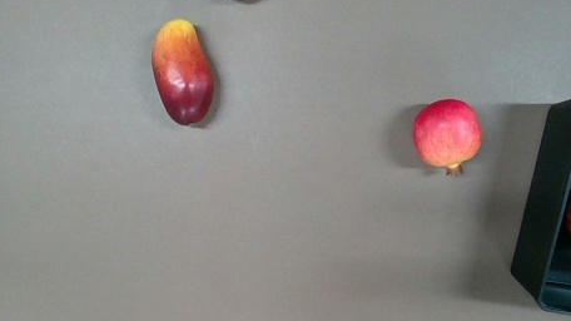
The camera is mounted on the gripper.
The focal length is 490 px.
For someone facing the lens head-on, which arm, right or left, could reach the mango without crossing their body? right
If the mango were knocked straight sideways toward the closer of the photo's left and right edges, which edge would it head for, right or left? left
